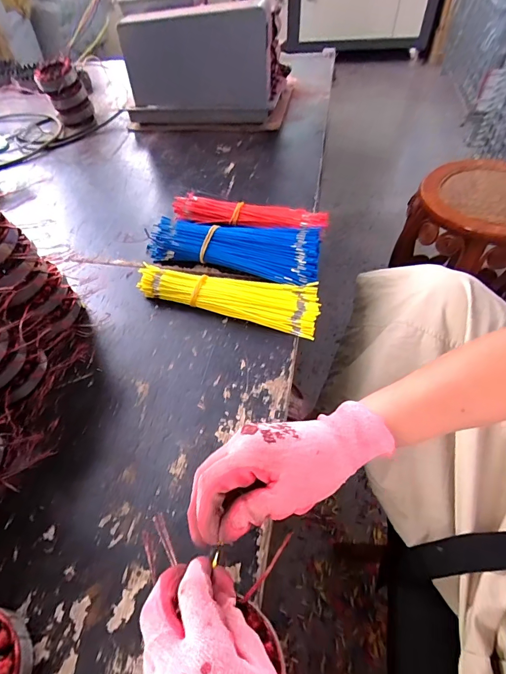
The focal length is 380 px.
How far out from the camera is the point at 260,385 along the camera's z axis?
42.1 cm

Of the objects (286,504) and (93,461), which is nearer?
(286,504)

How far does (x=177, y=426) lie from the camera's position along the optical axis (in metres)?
0.398

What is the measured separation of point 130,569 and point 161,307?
299 mm

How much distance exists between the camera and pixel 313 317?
45.8cm

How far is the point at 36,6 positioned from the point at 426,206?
2.000 metres

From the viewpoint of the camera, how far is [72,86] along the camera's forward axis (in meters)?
0.814

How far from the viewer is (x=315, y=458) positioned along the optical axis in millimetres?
275

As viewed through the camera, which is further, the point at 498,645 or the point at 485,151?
the point at 485,151

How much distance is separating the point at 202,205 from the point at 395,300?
1.073ft

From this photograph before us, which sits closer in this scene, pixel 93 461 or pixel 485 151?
pixel 93 461

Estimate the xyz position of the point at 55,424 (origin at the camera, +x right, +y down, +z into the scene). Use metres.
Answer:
(-0.219, 0.097, 0.405)

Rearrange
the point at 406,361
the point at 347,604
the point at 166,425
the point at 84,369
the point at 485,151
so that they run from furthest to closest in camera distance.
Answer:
the point at 485,151, the point at 347,604, the point at 406,361, the point at 84,369, the point at 166,425

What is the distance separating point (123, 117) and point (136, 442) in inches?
32.01

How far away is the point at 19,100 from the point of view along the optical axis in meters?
0.923

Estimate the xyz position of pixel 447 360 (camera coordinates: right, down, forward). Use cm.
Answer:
(16.6, 2.0, 34.2)

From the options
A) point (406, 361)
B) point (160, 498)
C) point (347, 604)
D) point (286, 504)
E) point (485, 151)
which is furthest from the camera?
point (485, 151)

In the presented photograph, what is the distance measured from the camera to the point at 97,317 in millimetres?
496

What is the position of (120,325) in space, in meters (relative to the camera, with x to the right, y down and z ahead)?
(-0.176, -0.016, 0.487)

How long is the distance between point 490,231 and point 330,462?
2.534 ft

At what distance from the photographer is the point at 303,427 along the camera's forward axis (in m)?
0.295

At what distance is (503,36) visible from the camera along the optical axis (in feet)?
4.859

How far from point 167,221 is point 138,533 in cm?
40.8
